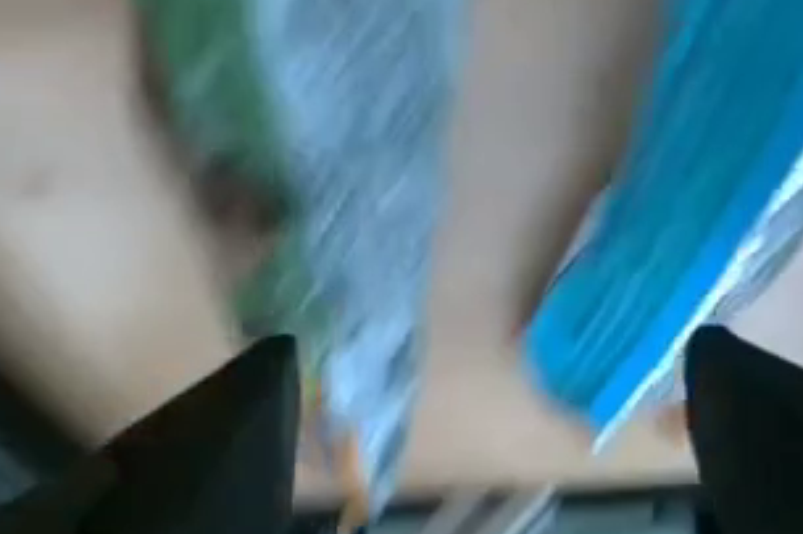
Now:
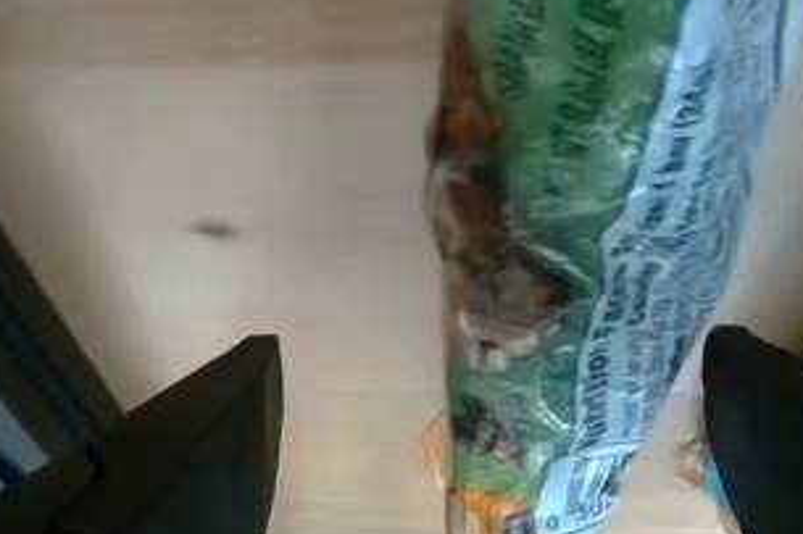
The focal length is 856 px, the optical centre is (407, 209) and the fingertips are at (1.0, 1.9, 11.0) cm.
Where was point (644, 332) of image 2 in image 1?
[383, 224]
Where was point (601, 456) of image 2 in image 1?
[380, 339]
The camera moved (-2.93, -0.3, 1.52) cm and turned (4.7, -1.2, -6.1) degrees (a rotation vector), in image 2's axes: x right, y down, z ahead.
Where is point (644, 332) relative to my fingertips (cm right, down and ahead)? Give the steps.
Match in image 1: (383, 224)
Lens distortion: small
With the camera's turn undone = (383, 224) rotated by (-4.7, 1.2, 6.1) degrees = (396, 293)
Shift in x = 396 - 644 = -248 px
Pixels from centre = 396 - 407 = -11 px
Depth = (focal length * move right - pixels from centre * move ahead) / shift = (856 * (-2.93) - (-11) * 1.52) / (-248) = (-2508.08 - (-16.72)) / (-248) = -2491.36 / (-248) = 10.0 cm
Right of the camera = (x - centre x) * depth / focal length = (644 - 407) * 10.0 / 856 = 2.8 cm
Down from the camera = (y - centre y) * depth / focal length = (332 - 209) * 10.0 / 856 = 1.4 cm
Offset = (right, down, depth) - fingertips = (2.8, 1.4, 10.0) - (1.0, 1.9, 11.0) = (1.8, -0.5, -1.0) cm
Between the fingers? yes
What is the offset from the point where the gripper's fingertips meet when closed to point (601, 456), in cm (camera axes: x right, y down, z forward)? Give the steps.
Match in image 1: (380, 339)
Lens distortion: small
With the camera's turn undone = (380, 339) rotated by (-4.7, 1.2, 6.1) degrees = (380, 409)
Shift in x = 380 - 601 = -221 px
Pixels from centre = 380 - 407 = -27 px
Depth = (focal length * move right - pixels from centre * move ahead) / shift = (856 * (-2.93) - (-27) * 1.52) / (-221) = (-2508.08 - (-41.04)) / (-221) = -2467.04 / (-221) = 11.2 cm
Right of the camera = (x - centre x) * depth / focal length = (601 - 407) * 11.2 / 856 = 2.5 cm
Down from the camera = (y - centre y) * depth / focal length = (456 - 209) * 11.2 / 856 = 3.2 cm
Offset = (right, down, depth) - fingertips = (2.5, 3.2, 11.2) - (1.0, 1.9, 11.0) = (1.5, 1.3, 0.2) cm
Between the fingers? maybe
